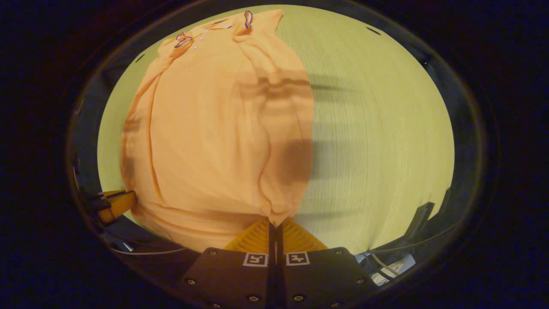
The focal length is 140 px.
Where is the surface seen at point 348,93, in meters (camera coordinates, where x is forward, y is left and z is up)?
(0.125, -0.084, 0.084)

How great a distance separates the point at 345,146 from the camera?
12.6 centimetres

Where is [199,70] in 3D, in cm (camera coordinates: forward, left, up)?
(12.6, 10.2, 13.4)

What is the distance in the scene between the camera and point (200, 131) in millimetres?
129

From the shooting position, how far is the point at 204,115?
0.420 feet

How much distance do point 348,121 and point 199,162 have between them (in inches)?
6.52

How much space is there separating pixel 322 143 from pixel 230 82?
4.92 inches

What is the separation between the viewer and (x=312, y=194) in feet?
0.424

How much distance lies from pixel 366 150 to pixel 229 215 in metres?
0.169

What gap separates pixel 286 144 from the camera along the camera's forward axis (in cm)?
12.5

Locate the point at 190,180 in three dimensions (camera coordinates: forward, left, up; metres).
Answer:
(0.132, 0.096, -0.028)

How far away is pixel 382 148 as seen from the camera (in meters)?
0.123

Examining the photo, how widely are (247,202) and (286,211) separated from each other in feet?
0.132

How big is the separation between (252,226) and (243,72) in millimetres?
183

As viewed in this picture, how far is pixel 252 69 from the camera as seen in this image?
4.87 inches

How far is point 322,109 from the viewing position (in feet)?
0.416

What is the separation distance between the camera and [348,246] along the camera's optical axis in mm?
131

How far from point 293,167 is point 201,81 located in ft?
0.529
